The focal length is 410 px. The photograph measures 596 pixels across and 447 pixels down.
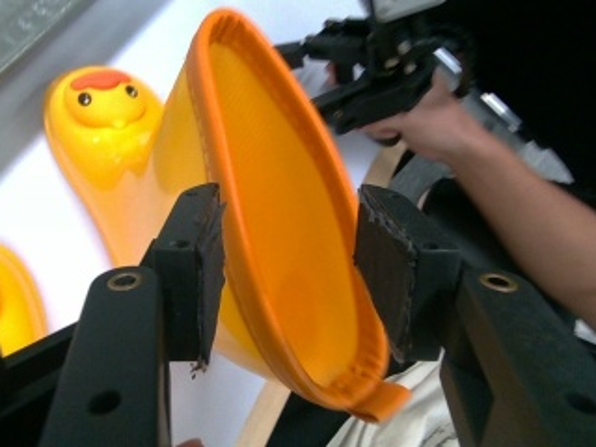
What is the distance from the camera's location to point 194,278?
76 millimetres

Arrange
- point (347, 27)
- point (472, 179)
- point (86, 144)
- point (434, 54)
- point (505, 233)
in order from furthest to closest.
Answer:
point (505, 233) → point (472, 179) → point (347, 27) → point (434, 54) → point (86, 144)

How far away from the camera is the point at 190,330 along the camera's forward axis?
0.263 ft

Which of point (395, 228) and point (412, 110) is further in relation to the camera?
point (412, 110)

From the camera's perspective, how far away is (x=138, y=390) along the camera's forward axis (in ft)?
0.165

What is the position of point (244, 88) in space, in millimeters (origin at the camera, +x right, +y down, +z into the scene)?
(-24, -60, 178)

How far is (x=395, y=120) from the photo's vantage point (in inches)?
13.09

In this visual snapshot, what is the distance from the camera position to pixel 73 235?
262mm

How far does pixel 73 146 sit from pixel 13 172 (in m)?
0.047

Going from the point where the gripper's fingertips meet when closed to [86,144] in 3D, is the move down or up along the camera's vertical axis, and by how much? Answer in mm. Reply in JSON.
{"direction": "up", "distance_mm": 46}

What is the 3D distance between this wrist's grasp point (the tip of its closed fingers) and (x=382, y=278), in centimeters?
3.2

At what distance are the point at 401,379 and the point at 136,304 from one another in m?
0.414

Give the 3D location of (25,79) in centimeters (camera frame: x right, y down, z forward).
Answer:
(-19.1, -10.1, 26.6)

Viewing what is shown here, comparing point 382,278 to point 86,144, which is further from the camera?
point 86,144

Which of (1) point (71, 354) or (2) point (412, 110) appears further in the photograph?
(2) point (412, 110)

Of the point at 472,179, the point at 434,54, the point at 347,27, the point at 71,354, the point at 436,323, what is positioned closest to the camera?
the point at 71,354

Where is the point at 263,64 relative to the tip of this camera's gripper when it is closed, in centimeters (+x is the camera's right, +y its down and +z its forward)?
(-1.1, -6.5, 6.8)

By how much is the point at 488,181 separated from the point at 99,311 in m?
0.395

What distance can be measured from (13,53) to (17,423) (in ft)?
0.964

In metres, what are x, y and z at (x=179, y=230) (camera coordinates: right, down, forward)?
(-0.025, 0.001, 0.082)

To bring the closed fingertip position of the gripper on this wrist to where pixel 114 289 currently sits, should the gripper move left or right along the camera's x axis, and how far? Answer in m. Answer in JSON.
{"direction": "left", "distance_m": 0.029}

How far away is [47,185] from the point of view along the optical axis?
0.260m

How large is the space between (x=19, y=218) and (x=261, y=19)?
0.900 ft

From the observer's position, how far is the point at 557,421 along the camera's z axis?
0.165 ft

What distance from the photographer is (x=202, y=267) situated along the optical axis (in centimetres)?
7.8

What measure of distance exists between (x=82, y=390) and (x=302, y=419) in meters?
0.370

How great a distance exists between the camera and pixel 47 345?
65 mm
